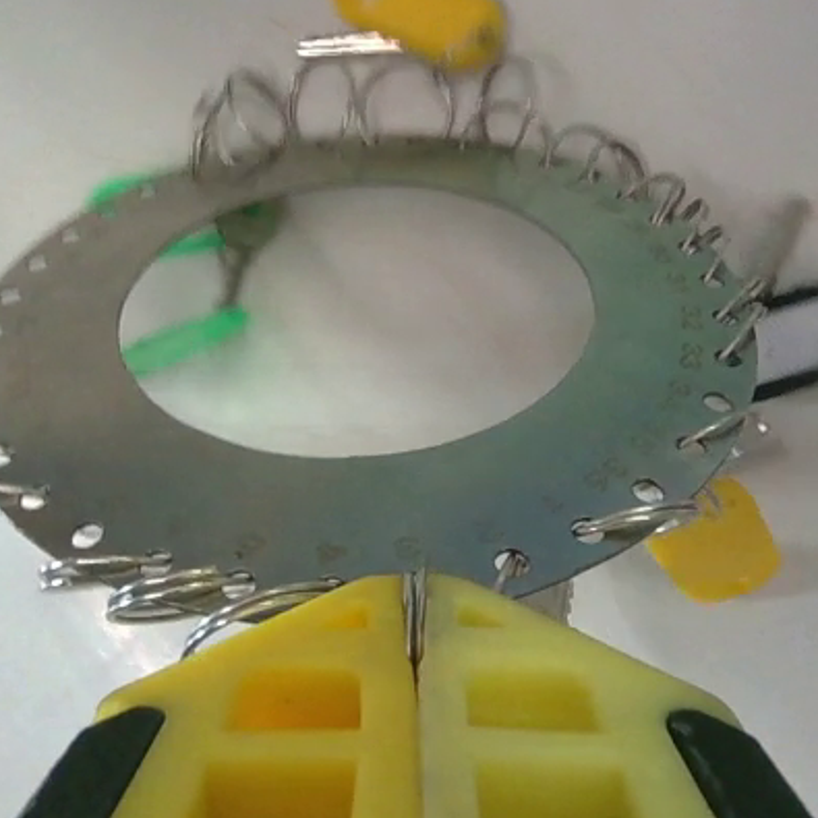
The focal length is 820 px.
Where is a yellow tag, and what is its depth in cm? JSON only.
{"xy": [723, 556], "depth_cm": 17.9}
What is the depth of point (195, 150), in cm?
20.6
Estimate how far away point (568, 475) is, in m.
0.112
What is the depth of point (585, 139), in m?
0.201
